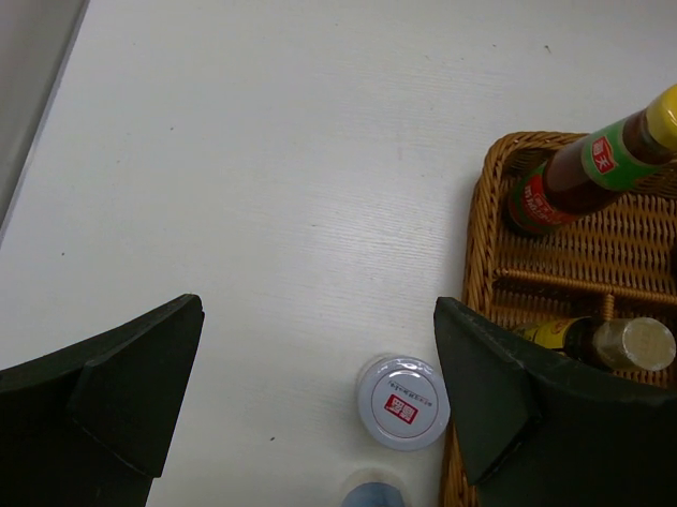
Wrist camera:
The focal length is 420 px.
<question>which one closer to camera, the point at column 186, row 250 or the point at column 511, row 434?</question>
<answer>The point at column 511, row 434.</answer>
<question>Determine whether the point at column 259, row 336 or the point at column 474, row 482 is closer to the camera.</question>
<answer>The point at column 474, row 482.</answer>
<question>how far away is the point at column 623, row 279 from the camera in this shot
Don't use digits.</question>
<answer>Three hundred eighty-one millimetres.</answer>
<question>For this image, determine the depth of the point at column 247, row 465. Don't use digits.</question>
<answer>Three hundred fifty-nine millimetres.</answer>
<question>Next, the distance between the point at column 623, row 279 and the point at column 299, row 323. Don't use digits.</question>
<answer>Two hundred ninety-six millimetres.</answer>
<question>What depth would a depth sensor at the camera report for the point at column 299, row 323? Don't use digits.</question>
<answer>Three hundred eighty-five millimetres.</answer>
